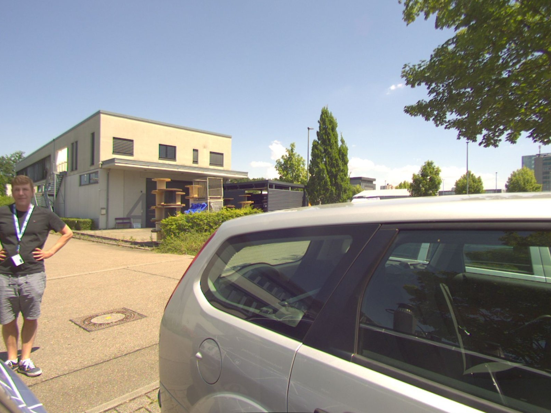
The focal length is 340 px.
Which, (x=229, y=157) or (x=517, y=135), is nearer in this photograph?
(x=517, y=135)

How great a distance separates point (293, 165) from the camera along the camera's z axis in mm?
33833

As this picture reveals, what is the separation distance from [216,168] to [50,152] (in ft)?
69.7

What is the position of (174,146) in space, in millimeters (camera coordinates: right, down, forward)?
(-9198, -5276, 31183)

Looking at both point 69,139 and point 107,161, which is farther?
point 69,139

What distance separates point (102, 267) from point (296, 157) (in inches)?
1114

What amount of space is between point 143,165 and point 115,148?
8.38m

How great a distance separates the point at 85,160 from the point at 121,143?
4045 mm

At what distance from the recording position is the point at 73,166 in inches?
1276

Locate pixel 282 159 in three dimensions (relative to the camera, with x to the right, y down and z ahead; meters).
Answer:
(0.67, -4.74, 35.62)

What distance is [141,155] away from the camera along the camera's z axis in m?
29.2

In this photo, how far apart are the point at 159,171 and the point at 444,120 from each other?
22.7 meters

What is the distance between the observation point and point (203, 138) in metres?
33.3

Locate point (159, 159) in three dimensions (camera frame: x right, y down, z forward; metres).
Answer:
(-10.19, -4.05, 30.42)

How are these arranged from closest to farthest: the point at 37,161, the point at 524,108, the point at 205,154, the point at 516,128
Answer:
1. the point at 524,108
2. the point at 516,128
3. the point at 205,154
4. the point at 37,161

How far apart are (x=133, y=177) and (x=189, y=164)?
17.6ft

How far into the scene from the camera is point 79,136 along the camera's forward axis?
31354 millimetres

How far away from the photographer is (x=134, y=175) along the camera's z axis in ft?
94.3

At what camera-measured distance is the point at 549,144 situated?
33.3 ft

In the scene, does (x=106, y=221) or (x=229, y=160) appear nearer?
(x=106, y=221)

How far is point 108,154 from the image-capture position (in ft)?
89.8

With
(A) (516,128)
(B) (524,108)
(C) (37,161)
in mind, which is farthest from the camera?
(C) (37,161)

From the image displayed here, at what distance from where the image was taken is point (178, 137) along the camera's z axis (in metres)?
31.5
